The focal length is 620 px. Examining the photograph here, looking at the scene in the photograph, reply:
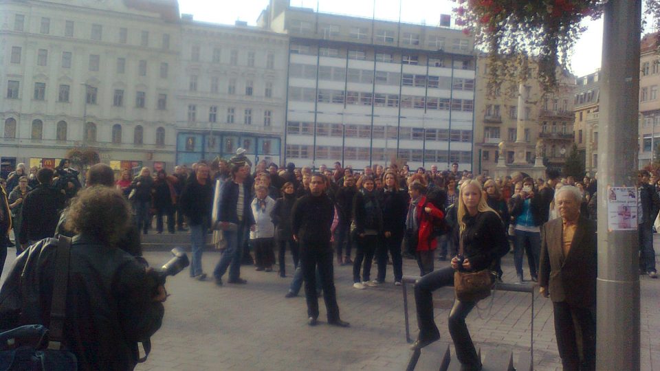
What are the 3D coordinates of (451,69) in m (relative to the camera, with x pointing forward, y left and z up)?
(66.56, -13.09, 12.57)

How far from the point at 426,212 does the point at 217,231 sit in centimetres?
355

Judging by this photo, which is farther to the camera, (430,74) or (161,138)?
(430,74)

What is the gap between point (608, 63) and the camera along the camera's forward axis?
4.22m

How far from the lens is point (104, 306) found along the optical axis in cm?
275

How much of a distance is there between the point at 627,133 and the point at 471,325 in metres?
4.29

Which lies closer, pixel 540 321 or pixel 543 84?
pixel 543 84

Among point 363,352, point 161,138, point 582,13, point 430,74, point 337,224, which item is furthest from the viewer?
point 430,74

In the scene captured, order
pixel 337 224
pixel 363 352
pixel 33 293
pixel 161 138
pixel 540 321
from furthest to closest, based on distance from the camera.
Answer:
pixel 161 138
pixel 337 224
pixel 540 321
pixel 363 352
pixel 33 293

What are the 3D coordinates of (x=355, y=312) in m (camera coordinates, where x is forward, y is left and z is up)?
(8.39, -0.35, -1.73)

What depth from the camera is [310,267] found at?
308 inches

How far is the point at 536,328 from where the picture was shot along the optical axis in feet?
25.4

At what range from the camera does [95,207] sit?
113 inches

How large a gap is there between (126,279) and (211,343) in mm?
4086

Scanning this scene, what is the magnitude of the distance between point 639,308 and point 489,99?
2084mm

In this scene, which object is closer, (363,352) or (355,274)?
(363,352)

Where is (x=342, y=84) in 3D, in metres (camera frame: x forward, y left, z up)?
(62.75, -1.22, 10.31)

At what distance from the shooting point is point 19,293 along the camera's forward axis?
2.65 m

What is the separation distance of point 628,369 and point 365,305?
4890mm

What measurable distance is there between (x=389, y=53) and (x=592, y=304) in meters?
61.8

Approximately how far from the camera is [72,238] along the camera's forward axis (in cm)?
282

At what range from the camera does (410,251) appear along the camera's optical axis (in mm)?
10781

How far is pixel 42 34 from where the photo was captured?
45750mm
